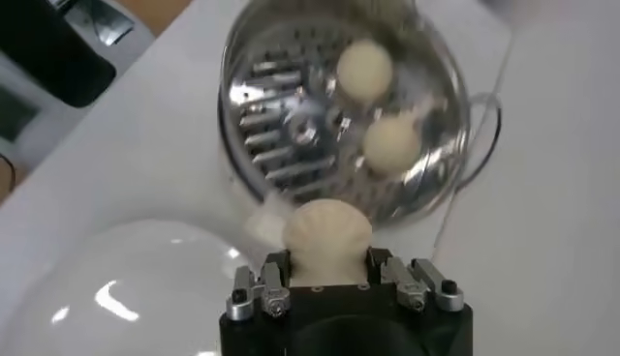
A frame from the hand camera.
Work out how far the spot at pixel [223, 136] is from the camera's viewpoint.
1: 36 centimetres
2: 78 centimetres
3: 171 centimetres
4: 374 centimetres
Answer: 1
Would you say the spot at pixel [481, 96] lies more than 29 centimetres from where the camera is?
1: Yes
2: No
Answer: 1
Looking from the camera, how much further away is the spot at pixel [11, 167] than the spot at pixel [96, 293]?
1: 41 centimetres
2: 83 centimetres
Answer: 1
